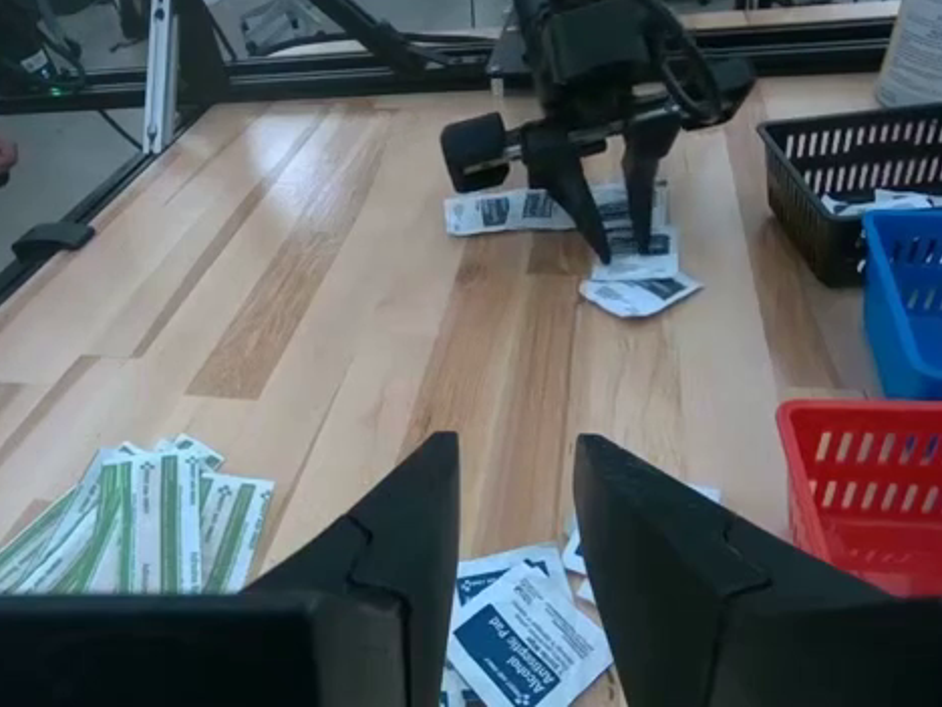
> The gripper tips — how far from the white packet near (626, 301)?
27.6 cm, roughly.
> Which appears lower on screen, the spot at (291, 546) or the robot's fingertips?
In the image, the spot at (291, 546) appears lower than the robot's fingertips.
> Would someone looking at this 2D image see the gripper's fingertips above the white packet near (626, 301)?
No.
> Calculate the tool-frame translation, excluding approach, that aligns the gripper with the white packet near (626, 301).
Shift 8.6 cm to the right and 5.1 cm down.
